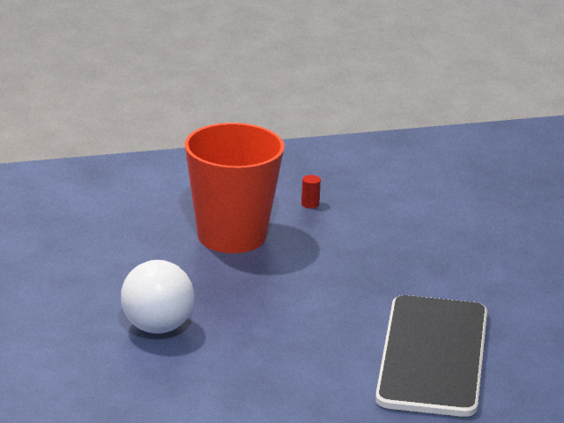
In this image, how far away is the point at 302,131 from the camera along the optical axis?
3.739 m

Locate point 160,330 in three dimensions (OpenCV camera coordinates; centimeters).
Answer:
(-9.3, 9.2, 158.6)

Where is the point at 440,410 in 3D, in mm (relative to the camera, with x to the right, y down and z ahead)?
(116, 146, 1516)

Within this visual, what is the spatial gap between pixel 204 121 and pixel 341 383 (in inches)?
88.14

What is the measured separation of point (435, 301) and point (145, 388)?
25.6 cm

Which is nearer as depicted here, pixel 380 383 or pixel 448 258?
pixel 380 383

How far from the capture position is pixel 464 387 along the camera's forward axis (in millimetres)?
1538

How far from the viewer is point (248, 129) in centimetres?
173.6

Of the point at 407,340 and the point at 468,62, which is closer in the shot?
the point at 407,340

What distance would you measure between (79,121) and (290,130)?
0.383 metres

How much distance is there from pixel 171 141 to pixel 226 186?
2.016m

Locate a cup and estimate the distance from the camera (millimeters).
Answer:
(233, 183), 1676 millimeters

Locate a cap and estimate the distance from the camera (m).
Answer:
(310,191), 1.784 m

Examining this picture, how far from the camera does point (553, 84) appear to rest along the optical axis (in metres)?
3.959

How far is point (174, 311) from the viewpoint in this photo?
5.170 ft

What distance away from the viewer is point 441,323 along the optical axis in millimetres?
1616

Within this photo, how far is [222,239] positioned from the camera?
1711 millimetres

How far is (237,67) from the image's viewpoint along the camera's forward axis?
13.039 feet

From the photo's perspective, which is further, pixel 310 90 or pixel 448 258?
pixel 310 90
